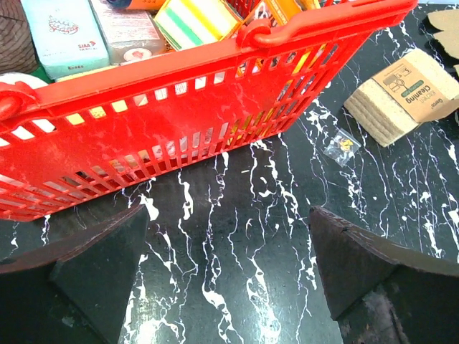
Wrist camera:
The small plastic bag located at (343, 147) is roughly 4.0 cm across.
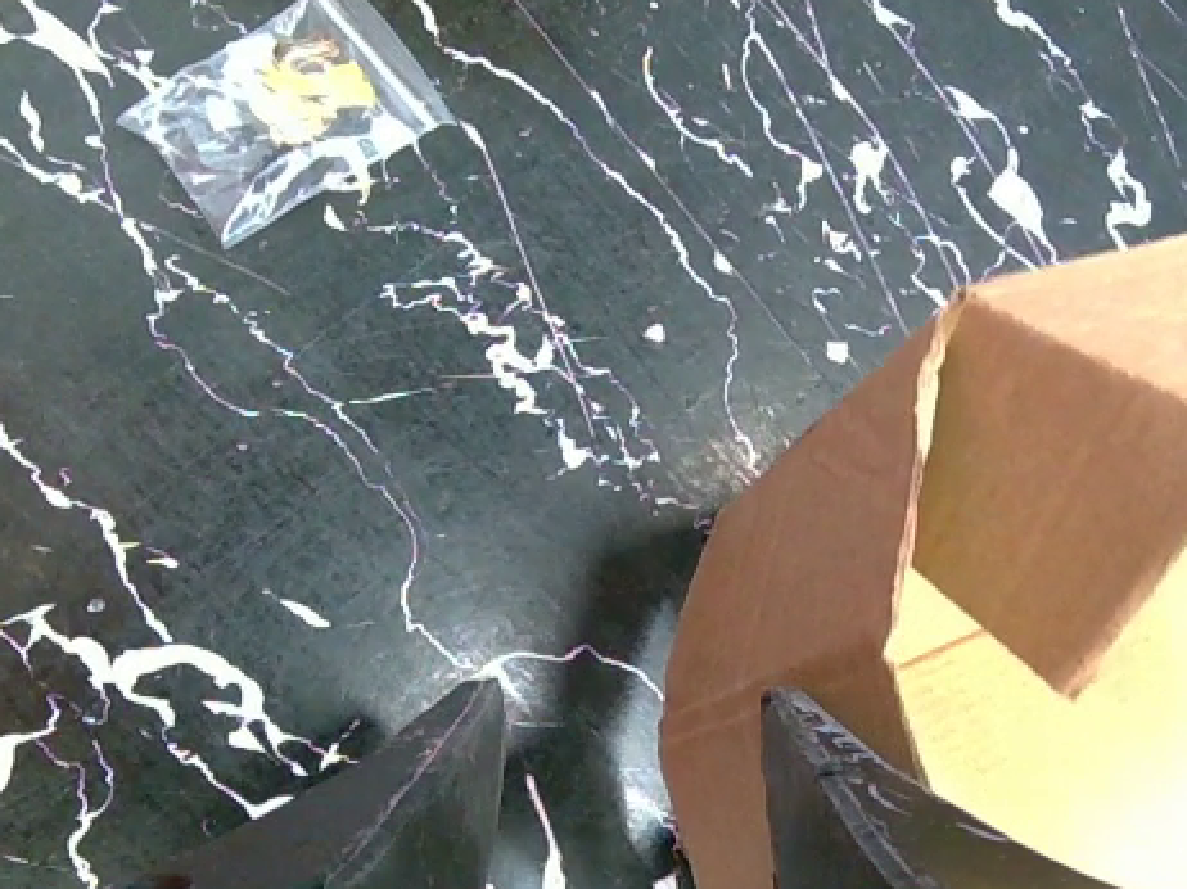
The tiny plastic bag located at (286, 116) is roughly 3.7 cm across.
